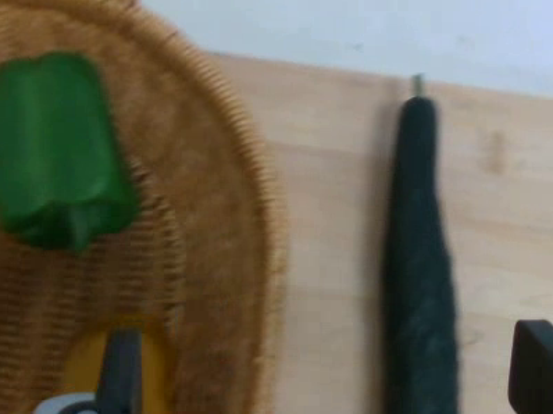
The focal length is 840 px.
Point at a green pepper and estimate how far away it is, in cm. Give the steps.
Location: (61, 185)
Edges: (21, 60), (83, 251)
Size in the image = sqrt((83 - 21)^2 + (251 - 60)^2) = 201 px
Physical size ≈ 9.0 cm
Depth = focal length * physical size / size in the image = 840 * 9.0 / 201 = 37.6 cm
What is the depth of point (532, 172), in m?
0.42
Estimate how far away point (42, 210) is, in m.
0.36
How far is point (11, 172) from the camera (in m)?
0.36
